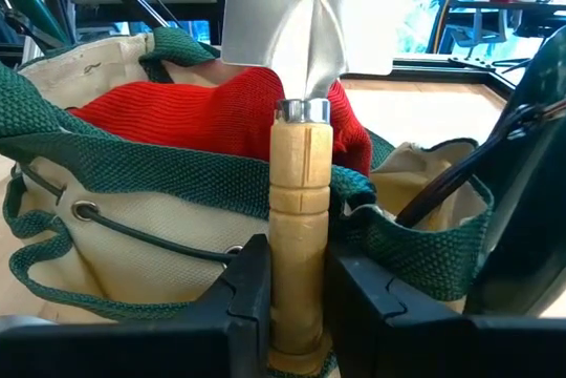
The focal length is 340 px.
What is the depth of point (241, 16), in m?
0.09
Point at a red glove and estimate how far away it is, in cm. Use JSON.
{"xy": [215, 120], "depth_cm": 13.1}
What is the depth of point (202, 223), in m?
0.12
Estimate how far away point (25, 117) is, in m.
0.11
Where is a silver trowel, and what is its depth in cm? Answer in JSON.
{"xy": [318, 40], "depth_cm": 8.4}
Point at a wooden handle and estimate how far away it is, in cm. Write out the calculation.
Pixel: (301, 141)
Endpoints: (292, 354), (302, 124)
Size in the image = √((302 − 292)² + (354 − 124)²) = 230 px
Actual size ≈ 6.3 cm
Distance from the camera = focal length × actual size ÷ size in the image = 340 × 6.3 ÷ 230 = 9.3 cm
